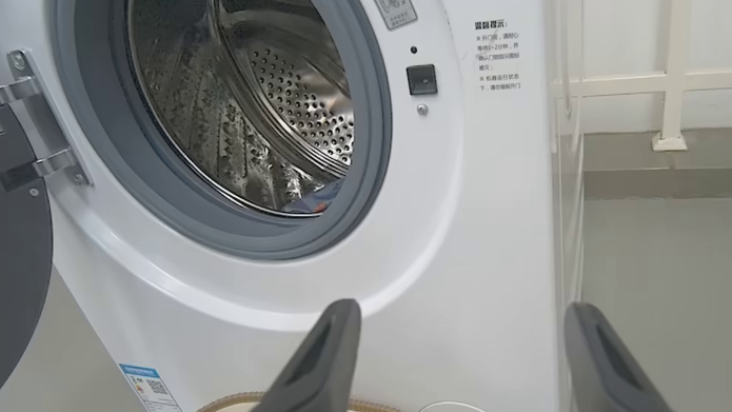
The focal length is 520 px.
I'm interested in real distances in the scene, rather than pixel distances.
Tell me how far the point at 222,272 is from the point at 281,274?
0.070m

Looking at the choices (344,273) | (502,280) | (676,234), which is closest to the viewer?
(502,280)

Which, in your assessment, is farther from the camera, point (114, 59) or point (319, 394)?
point (114, 59)

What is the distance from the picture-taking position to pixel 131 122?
0.549 meters

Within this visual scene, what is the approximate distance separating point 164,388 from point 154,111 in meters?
0.351

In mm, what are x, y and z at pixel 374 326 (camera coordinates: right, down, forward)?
(8, 114, 490)

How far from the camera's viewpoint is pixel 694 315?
69.0 centimetres

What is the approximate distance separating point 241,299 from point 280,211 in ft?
0.342

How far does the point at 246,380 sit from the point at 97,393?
394 millimetres

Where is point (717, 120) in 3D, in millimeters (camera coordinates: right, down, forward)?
(776, -192, 1056)

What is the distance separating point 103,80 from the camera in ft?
1.701

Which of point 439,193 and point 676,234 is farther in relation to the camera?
point 676,234

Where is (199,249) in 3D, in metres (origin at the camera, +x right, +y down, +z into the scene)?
(-0.168, 0.045, 0.559)

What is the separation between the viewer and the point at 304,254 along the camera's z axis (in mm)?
513

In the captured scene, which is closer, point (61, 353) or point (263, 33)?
point (263, 33)

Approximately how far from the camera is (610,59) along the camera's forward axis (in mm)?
1029

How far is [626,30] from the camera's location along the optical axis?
3.256 feet

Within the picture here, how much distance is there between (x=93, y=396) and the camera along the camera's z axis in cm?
86.2

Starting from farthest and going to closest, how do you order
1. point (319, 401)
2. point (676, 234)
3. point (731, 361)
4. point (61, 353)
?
point (61, 353), point (676, 234), point (731, 361), point (319, 401)

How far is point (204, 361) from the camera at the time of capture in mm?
622

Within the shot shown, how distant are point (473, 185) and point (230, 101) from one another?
1.308ft

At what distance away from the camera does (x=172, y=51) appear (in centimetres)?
60.2

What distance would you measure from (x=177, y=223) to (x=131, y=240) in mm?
68
